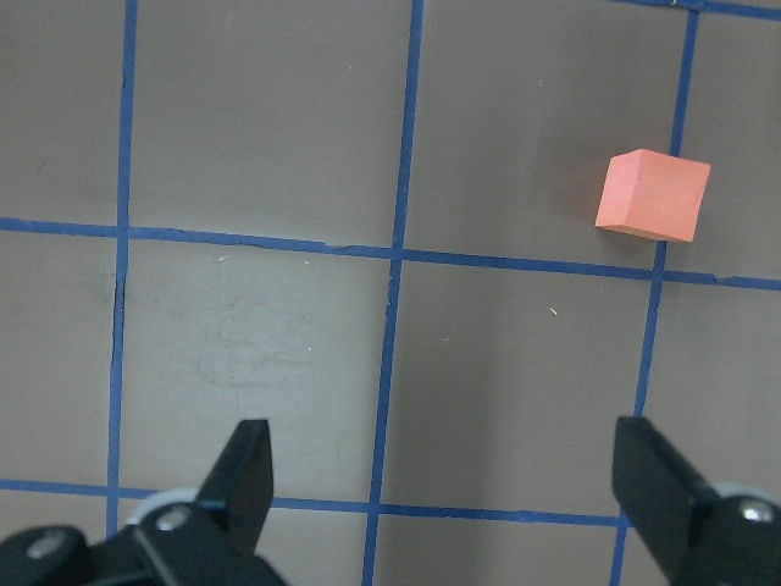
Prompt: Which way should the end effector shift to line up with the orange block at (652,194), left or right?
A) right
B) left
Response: A

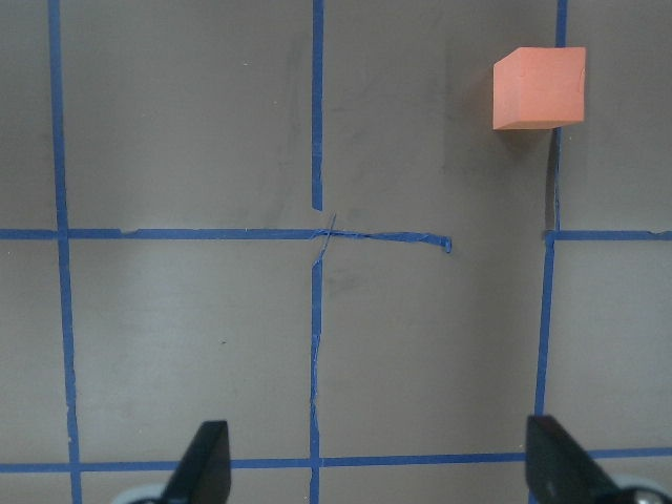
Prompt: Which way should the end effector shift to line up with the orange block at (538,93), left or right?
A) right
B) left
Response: A

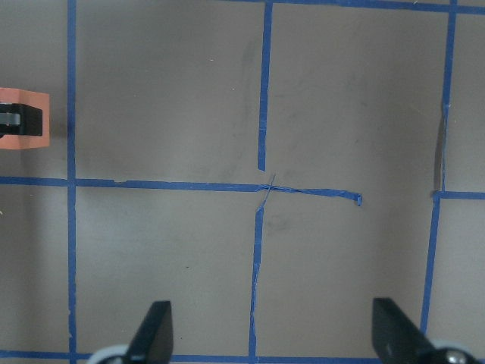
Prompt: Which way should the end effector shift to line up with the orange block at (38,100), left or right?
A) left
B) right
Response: A

